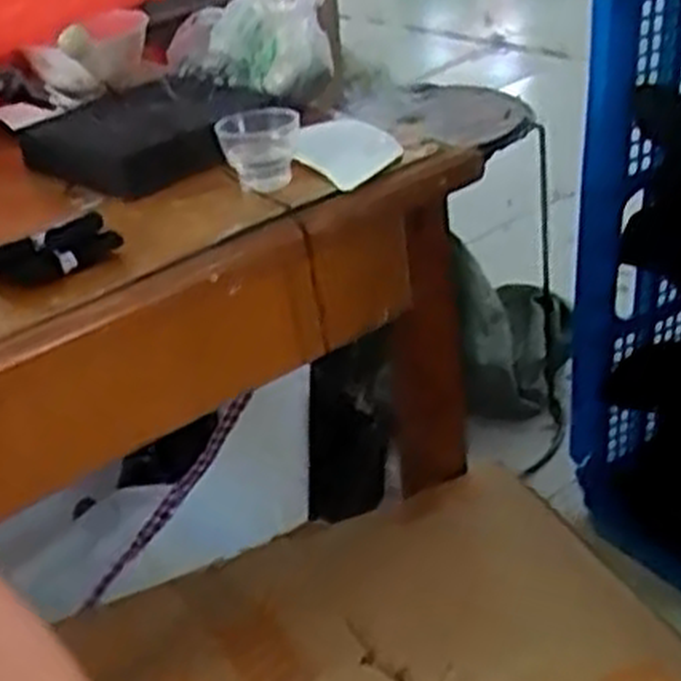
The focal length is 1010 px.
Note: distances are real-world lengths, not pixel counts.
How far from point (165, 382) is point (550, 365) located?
906mm

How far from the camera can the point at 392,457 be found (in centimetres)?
118.5

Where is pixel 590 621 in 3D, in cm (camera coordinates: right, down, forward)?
(16.7, 18.7, 67.8)

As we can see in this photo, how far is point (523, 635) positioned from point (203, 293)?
31.1 centimetres

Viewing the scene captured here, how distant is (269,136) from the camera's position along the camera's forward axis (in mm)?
669

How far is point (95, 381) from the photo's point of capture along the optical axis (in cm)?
61.3

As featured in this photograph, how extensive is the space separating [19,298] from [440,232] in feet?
1.116

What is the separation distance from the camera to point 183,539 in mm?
1089

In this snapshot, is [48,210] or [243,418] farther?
[243,418]

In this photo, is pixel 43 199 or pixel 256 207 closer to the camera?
pixel 256 207

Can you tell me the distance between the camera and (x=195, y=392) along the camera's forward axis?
620 mm

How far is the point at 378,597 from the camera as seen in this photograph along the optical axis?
0.696m

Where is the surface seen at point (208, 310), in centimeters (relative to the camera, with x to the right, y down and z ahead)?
(-8.0, -1.8, 60.8)

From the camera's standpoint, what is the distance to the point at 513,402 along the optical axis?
1.338 m

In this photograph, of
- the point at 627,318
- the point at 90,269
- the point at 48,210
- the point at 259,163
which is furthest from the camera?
the point at 627,318

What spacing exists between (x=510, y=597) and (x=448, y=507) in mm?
97

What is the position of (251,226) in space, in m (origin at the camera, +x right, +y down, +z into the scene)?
(-0.055, -0.071, 0.624)

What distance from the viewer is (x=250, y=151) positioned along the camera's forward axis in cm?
66.1

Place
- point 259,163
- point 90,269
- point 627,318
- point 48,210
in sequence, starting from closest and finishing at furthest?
point 90,269
point 259,163
point 48,210
point 627,318

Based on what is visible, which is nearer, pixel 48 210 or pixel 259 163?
pixel 259 163

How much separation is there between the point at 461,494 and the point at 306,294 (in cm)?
24.3

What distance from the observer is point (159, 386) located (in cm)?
61.6

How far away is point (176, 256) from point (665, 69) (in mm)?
619
